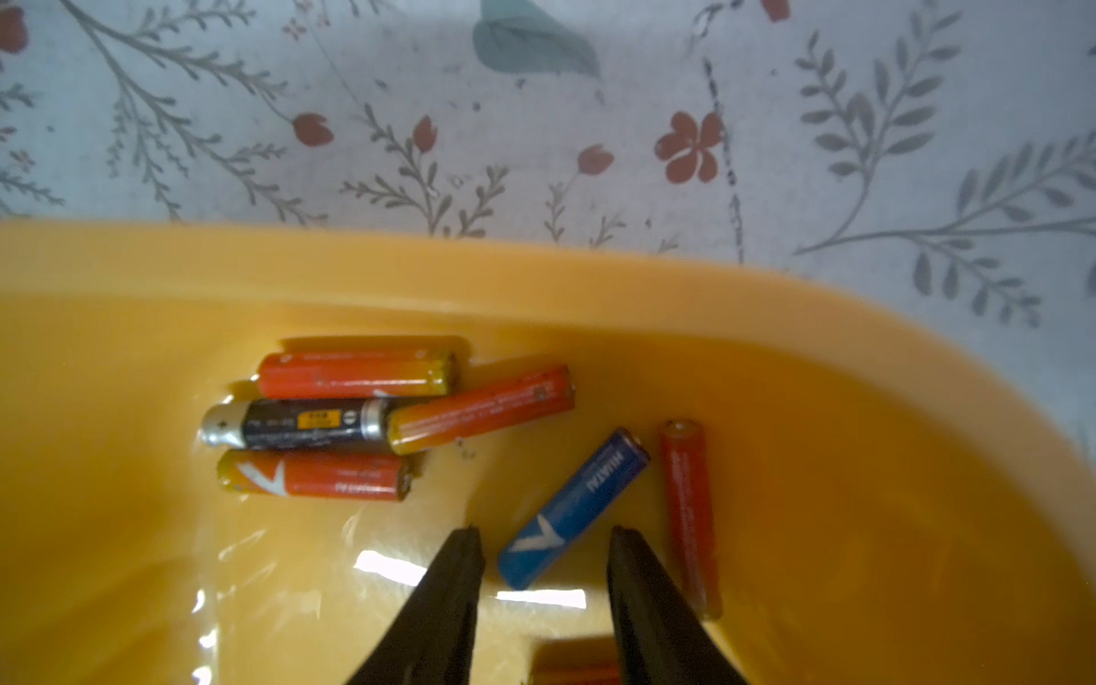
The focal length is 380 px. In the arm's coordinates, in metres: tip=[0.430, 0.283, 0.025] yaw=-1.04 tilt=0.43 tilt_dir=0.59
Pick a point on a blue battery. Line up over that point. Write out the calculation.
Blue battery: at (573, 510)
Going straight down, the gripper lands at: (545, 554)
Error right in the picture ≈ 0.007 m
Error up in the picture ≈ 0.011 m
Picture right, in the arm's axes = (cos(yaw), sin(yaw)) = (cos(-1.04), sin(-1.04)) = (0.506, -0.862)
Picture up, in the arm's axes = (-sin(yaw), cos(yaw)) = (0.862, 0.506)
Move = error right × picture right + error up × picture up = 0.007 × (0.506, -0.862) + 0.011 × (0.862, 0.506) = (0.013, 0.000) m
New position = tip + move = (0.430, 0.283) + (0.013, 0.000) = (0.443, 0.283) m
Distance to move = √(0.013² + 0.000²) = 0.013 m
Lined up to begin with (within 0.02 m)? 0.013 < 0.02, so yes
